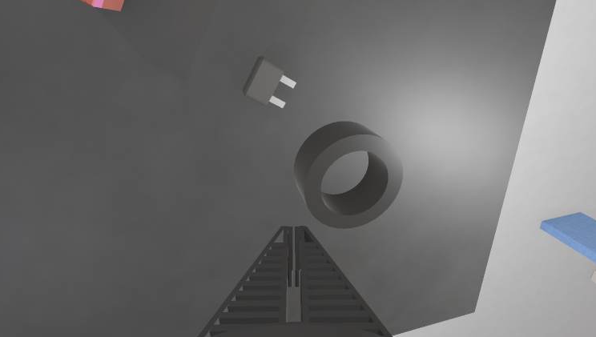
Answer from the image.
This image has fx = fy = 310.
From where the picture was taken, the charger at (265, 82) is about 0.281 m away.
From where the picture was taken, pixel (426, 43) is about 0.326 m away.
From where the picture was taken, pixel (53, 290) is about 0.341 m away.
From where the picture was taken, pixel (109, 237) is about 0.331 m away.
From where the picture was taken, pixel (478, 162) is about 0.413 m away.
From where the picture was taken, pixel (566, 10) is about 1.369 m away.
